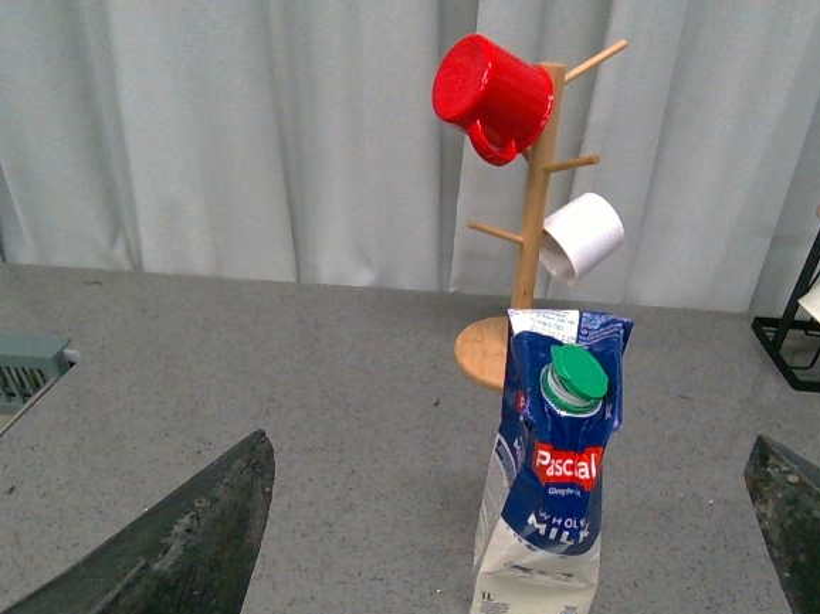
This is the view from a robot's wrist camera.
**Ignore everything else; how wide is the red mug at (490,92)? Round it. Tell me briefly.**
About 4 inches.

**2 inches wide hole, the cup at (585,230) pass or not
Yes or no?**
No

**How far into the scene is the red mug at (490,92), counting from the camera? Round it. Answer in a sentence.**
Its depth is about 16 inches.

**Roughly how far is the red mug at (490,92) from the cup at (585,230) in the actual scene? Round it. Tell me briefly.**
About 7 inches, straight-line.

